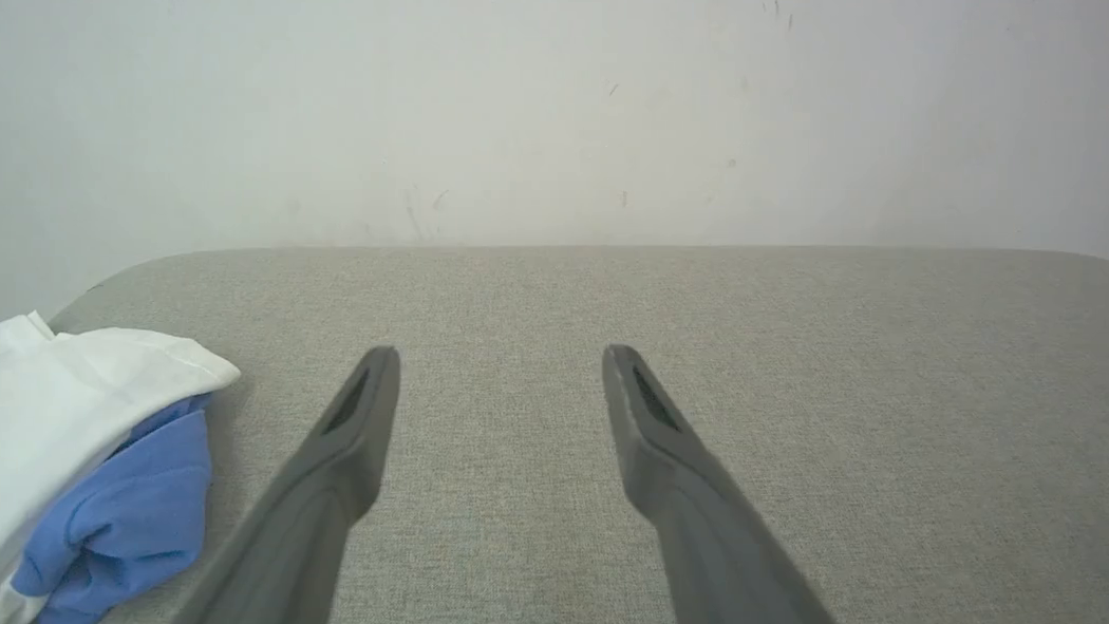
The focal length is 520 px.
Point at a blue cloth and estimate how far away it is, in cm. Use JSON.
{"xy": [116, 540], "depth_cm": 19.5}
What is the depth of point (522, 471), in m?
0.27
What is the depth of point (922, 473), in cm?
26.7
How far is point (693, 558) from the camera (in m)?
0.06
